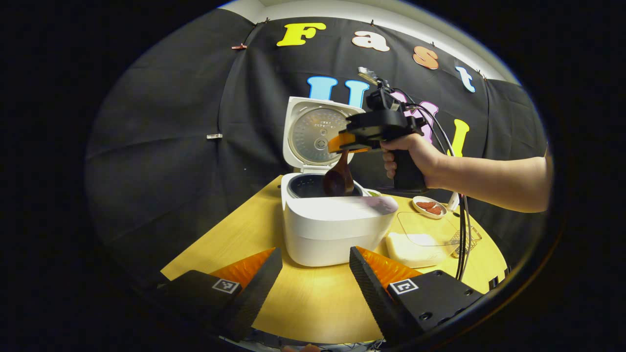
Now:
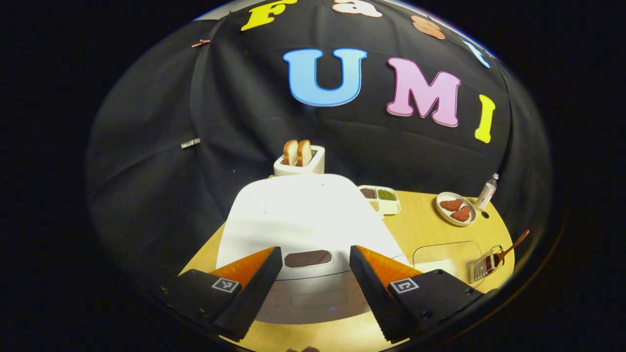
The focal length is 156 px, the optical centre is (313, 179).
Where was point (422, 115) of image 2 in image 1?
hidden
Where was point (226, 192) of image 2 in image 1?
[235, 187]
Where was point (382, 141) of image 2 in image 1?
[371, 154]
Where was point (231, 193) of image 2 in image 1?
[239, 189]
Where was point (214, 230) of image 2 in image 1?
[215, 221]
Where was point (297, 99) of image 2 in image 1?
hidden
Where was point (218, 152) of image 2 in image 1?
[236, 149]
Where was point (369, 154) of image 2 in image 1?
[361, 163]
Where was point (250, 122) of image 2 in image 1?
[271, 129]
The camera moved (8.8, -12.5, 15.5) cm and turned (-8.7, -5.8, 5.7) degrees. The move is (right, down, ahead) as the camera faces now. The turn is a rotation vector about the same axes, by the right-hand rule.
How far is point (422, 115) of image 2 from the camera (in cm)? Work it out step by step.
Match in image 1: hidden, so can't triangulate
Depth by eye: about 45.4 cm
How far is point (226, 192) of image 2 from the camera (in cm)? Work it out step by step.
Match in image 1: (235, 187)
Lens distortion: too large to triangulate
Depth by eye: about 77.6 cm
